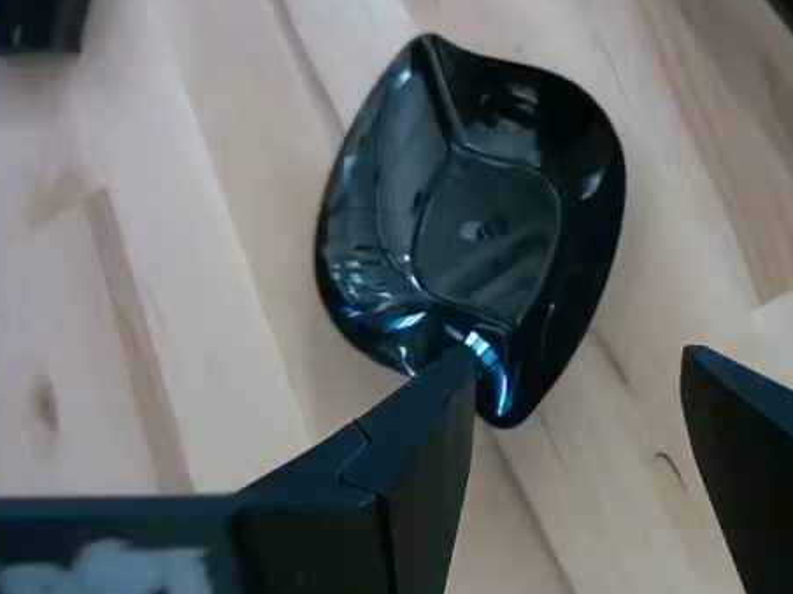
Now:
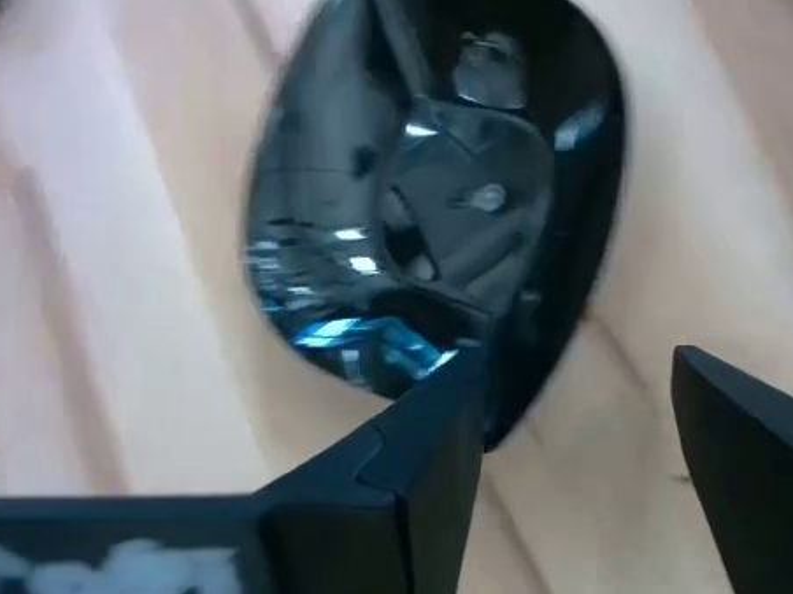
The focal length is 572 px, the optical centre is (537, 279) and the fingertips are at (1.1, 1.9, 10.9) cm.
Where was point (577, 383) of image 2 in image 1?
[580, 381]
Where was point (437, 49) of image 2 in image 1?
[473, 118]
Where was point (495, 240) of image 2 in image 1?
[514, 267]
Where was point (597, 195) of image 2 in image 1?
[603, 238]
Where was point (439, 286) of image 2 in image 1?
[469, 302]
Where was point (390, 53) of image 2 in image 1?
[440, 123]
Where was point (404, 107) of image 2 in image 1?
[445, 160]
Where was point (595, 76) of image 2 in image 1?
[604, 150]
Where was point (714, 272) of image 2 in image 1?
[687, 296]
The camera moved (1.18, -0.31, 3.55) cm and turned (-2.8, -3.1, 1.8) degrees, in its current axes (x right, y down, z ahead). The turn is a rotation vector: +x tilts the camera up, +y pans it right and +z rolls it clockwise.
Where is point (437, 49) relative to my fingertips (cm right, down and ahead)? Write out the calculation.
Match in image 1: (473, 118)
Lens distortion: small
Corrected for the turn = (473, 118) rotated by (2.8, 3.1, -1.8) degrees = (498, 90)
Disparity in x = 498 - 437 = 61 px
Pixels from centre = 498 - 537 = -39 px
Depth = (focal length * move right - pixels from centre * move ahead) / disparity = (572 * 1.18 - (-39) * 3.55) / 61 = (674.96 - (-138.45)) / 61 = 813.41 / 61 = 13.3 cm
Right of the camera = (x - centre x) * depth / focal length = (437 - 537) * 13.3 / 572 = -2.3 cm
Down from the camera = (y - centre y) * depth / focal length = (49 - 279) * 13.3 / 572 = -5.3 cm
From the fingertips = (right, down, depth) - fingertips = (-2.3, -5.3, 13.3) - (1.1, 1.9, 10.9) = (-3.4, -7.2, 2.4) cm
Between the fingers? no
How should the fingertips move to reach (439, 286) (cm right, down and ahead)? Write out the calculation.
Match in image 1: (469, 302)
Lens distortion: small
Corrected for the turn = (469, 302) rotated by (2.8, 3.1, -1.8) degrees = (501, 276)
Disparity in x = 501 - 439 = 62 px
Pixels from centre = 501 - 537 = -36 px
Depth = (focal length * move right - pixels from centre * move ahead) / disparity = (572 * 1.18 - (-36) * 3.55) / 62 = (674.96 - (-127.8)) / 62 = 802.76 / 62 = 12.9 cm
Right of the camera = (x - centre x) * depth / focal length = (439 - 537) * 12.9 / 572 = -2.2 cm
Down from the camera = (y - centre y) * depth / focal length = (286 - 279) * 12.9 / 572 = 0.2 cm
From the fingertips = (right, down, depth) - fingertips = (-2.2, 0.2, 12.9) - (1.1, 1.9, 10.9) = (-3.3, -1.7, 2.0) cm
Between the fingers? no
